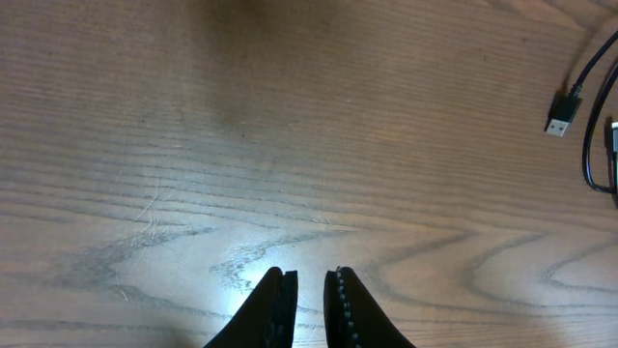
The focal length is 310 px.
The picture puts the spot at pixel (x=432, y=140) at a depth of twenty-five centimetres.
Depth-wise, of the spot at pixel (x=444, y=250) and the spot at pixel (x=530, y=311), the nearer is the spot at pixel (x=444, y=250).
The camera is separated from the spot at pixel (x=27, y=284) by twenty centimetres.
The camera sees the spot at pixel (x=78, y=100) at a depth of nineteen centimetres.
The estimated depth of the spot at pixel (x=290, y=213) from the camera is twenty-three centimetres.
The segment joining the spot at pixel (x=530, y=311) and the spot at pixel (x=444, y=250) has a length of thirteen centimetres.
Seen from the camera, the spot at pixel (x=151, y=214) lies at a depth of twenty-one centimetres.
